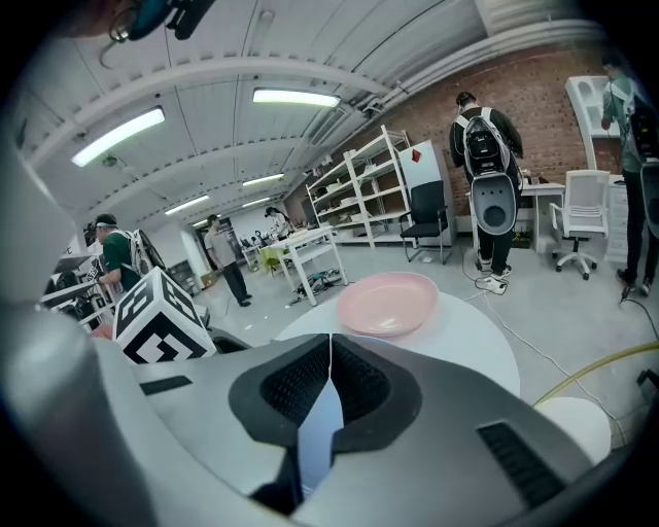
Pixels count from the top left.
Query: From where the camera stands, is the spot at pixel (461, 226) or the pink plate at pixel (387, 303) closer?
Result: Looks like the pink plate at pixel (387, 303).
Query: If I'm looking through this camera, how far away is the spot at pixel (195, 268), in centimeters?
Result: I'd estimate 428 cm.
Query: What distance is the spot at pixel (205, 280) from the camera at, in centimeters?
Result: Maybe 450 cm.
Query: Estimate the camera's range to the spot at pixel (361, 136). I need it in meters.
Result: Around 2.76 m.
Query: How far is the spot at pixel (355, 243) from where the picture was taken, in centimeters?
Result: About 377 cm from the camera.
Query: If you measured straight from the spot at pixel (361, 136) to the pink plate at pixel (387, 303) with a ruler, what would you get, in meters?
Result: It's about 3.61 m.
